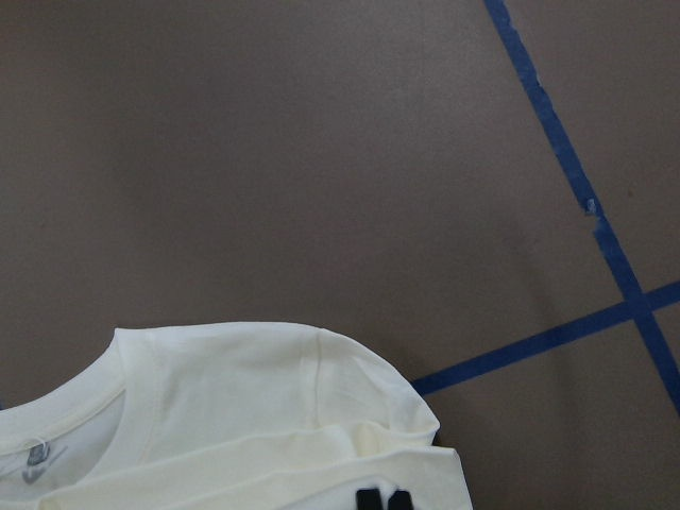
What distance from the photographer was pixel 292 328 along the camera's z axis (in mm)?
292

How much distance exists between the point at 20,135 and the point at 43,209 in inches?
2.31

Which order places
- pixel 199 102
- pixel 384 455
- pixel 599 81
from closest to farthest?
pixel 384 455
pixel 599 81
pixel 199 102

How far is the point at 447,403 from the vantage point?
0.277 metres

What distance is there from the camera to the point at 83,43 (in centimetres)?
34.6

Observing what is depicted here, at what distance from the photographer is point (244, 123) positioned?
0.316 metres

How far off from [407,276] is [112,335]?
0.641 ft

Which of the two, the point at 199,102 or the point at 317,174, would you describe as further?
the point at 199,102

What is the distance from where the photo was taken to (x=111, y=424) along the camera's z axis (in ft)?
1.018

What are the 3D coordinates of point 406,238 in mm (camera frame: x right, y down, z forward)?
(38, -9, 290)

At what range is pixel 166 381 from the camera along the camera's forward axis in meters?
0.305

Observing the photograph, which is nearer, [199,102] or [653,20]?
[653,20]

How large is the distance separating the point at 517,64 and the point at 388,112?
3.13 inches

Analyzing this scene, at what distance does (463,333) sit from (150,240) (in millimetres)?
207

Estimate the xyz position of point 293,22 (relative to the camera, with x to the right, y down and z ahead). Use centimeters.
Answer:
(-3.1, -14.8, 31.6)

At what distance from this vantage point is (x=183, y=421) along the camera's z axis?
0.301 metres

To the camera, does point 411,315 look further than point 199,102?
No

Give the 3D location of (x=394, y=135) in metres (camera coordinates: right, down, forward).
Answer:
(0.032, -0.071, 0.297)

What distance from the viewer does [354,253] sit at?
29.5cm

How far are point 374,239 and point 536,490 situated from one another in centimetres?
16.3

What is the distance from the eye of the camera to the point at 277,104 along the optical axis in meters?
0.313

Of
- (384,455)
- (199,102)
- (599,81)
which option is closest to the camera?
(384,455)

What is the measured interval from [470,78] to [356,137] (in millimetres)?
75
